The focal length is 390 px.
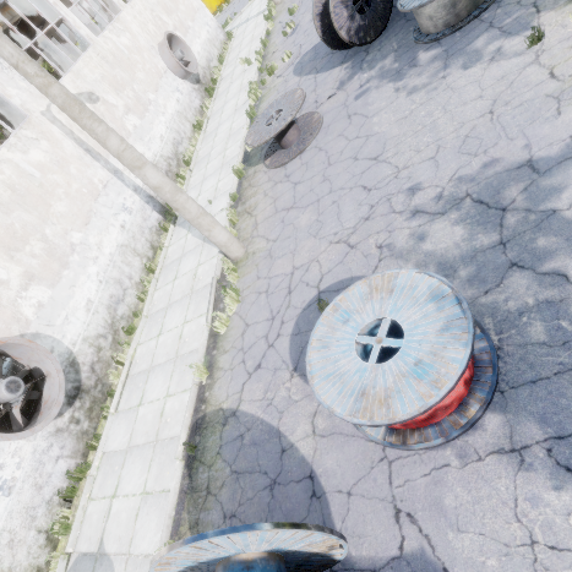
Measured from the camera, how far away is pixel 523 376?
4569mm

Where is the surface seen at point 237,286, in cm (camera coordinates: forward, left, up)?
(919, 119, -1)

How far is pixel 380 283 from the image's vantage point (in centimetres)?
535

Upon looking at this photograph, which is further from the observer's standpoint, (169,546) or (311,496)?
(311,496)

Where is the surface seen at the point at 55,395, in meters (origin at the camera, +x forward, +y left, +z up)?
(8.52, 5.37, -2.54)

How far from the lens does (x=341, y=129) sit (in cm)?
1023

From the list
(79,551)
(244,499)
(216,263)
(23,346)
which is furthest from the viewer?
(216,263)

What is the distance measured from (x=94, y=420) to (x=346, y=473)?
7.34 meters

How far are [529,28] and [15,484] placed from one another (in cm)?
1352

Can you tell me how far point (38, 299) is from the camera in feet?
31.2

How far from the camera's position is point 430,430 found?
475 centimetres

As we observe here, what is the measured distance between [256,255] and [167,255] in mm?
4861

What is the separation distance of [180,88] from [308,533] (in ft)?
67.1

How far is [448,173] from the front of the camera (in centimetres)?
704

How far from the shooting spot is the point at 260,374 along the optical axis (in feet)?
23.2

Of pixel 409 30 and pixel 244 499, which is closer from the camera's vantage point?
pixel 244 499

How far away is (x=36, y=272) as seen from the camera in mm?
9732

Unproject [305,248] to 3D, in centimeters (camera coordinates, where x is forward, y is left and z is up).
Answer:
(836, -37, 78)

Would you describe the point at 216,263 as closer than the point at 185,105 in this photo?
Yes

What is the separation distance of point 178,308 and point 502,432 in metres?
8.05

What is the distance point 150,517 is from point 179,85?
1912cm

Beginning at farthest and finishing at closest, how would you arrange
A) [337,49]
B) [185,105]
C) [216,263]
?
1. [185,105]
2. [337,49]
3. [216,263]

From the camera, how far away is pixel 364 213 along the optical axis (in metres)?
7.81
